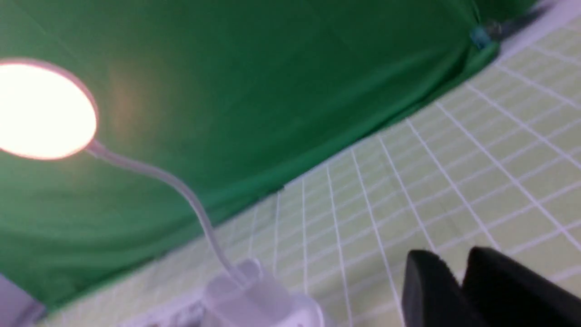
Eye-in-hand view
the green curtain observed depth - 64.3 centimetres
